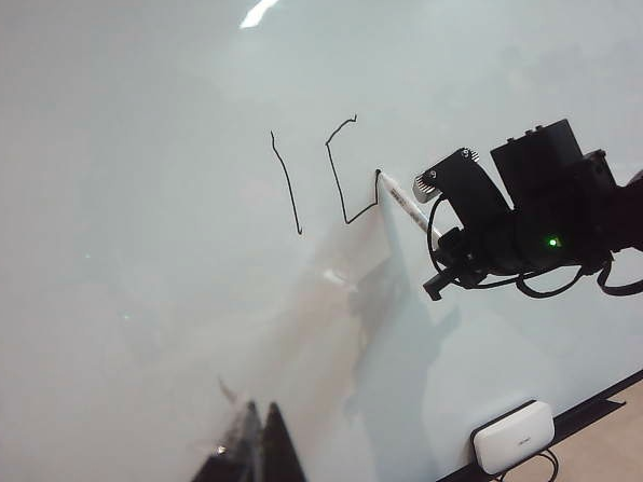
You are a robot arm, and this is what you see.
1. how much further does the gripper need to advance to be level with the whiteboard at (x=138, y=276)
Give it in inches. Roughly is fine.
14 inches.
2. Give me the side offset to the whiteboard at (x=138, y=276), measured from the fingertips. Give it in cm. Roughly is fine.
Left by 17 centimetres.
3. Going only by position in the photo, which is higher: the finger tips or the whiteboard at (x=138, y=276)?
The whiteboard at (x=138, y=276).
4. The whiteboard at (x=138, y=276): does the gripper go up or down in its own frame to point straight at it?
Down.
